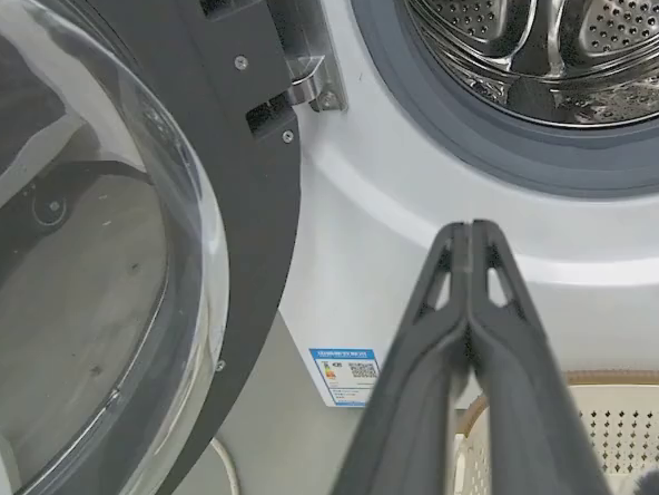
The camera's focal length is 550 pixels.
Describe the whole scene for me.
A dark gripper points towards the front of a white washing machine whose round door is swung open to the left. Part of the shiny drum shows at the upper right, and a blue and white label is stuck low on the machine's front. A cream basket with holes in it sits at the lower right.
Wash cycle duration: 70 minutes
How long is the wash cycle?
The wash cycle is 70 minutes long.
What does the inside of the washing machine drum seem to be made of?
Shiny metal, likely stainless steel
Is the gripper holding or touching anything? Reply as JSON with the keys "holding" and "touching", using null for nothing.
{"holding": null, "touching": null}
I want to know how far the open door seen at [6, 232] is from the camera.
approximately 29.5 cm
